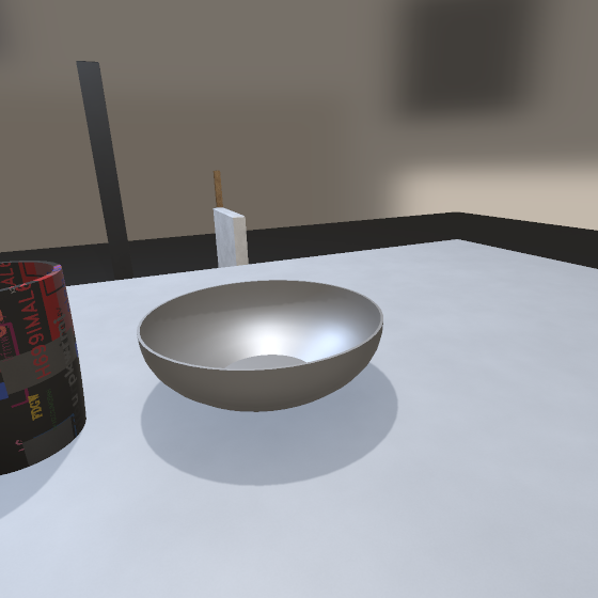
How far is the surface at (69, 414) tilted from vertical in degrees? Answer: roughly 4 deg
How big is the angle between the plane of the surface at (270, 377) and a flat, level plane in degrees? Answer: roughly 87 deg
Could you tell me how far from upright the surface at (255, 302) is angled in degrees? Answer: roughly 24 deg
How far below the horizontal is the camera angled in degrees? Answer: roughly 19 deg
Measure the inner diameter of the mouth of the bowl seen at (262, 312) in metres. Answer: roughly 0.16 m
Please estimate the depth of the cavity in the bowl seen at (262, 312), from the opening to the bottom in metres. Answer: roughly 0.05 m
